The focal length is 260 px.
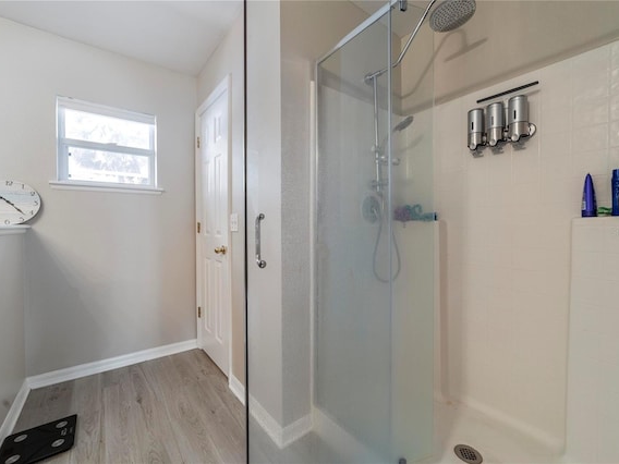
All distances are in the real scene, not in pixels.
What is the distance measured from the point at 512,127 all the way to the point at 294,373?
1.54 meters

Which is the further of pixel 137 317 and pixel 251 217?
pixel 137 317

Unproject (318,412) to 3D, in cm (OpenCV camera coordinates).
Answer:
(4, 88, 127)

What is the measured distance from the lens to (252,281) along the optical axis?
134 cm

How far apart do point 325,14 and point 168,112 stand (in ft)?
4.67

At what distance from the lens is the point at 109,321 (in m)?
1.86

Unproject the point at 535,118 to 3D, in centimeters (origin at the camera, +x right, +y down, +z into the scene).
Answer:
(102, -52, 122)

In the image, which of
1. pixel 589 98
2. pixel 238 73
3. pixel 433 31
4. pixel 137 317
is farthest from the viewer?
pixel 137 317

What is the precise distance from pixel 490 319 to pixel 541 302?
23cm

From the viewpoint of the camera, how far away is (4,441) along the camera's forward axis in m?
1.22

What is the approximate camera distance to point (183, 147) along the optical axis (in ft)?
7.05

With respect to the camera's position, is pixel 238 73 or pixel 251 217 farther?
pixel 238 73

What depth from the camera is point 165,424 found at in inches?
54.8

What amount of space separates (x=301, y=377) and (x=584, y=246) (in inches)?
51.9

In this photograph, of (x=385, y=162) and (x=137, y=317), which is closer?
(x=385, y=162)

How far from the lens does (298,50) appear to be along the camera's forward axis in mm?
1260

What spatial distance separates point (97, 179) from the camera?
1827mm

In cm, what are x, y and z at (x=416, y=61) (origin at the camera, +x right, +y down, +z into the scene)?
(50, -81, 125)

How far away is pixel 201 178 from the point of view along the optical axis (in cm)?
216

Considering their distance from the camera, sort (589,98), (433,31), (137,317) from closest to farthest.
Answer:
(589,98) < (433,31) < (137,317)

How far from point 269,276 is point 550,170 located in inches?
53.6

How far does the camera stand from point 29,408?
146 centimetres

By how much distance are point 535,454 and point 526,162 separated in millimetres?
1269
